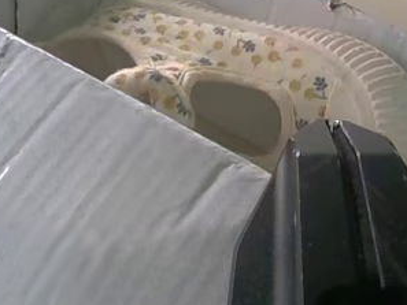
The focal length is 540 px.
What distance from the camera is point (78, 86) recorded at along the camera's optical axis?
14.4 cm

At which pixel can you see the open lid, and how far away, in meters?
[14,249], 0.125 meters

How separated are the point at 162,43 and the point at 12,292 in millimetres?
170

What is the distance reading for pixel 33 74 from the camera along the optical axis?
149 millimetres

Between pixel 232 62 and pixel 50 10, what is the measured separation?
0.11m

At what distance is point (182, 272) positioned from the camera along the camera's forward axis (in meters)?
0.12

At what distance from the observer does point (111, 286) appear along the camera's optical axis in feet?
0.38

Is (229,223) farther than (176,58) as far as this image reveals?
No

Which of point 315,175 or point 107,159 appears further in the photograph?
point 107,159

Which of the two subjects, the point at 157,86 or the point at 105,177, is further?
the point at 157,86

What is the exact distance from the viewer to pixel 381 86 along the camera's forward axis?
22.3cm

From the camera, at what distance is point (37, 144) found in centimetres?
13.7

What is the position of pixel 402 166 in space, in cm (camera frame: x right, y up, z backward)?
(2.7, -0.2, -7.1)

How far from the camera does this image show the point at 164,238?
119mm

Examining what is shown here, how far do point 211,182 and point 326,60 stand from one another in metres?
0.14

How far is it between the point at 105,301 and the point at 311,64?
165mm

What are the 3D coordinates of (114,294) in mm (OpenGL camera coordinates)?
(-18, -29, -116)

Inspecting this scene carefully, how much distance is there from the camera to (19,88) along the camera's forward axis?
147mm
